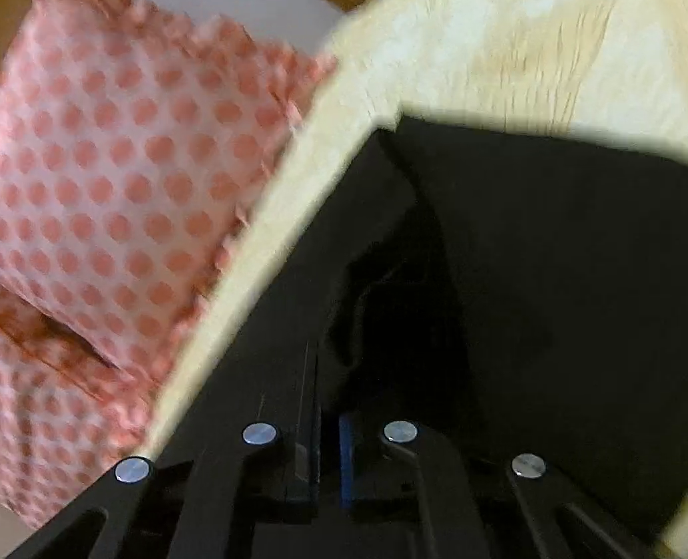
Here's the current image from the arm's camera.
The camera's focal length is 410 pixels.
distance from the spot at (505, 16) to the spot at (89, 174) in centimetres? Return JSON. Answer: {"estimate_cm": 38.3}
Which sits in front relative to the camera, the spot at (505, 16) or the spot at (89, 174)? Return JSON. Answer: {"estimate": "spot at (505, 16)"}
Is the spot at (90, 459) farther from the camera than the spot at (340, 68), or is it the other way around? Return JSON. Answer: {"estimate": "spot at (90, 459)"}
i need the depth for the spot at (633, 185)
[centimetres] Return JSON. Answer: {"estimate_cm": 8.6}
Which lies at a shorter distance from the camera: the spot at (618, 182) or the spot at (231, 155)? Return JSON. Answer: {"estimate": "spot at (618, 182)"}
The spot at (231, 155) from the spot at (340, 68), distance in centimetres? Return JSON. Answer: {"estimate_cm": 13.1}
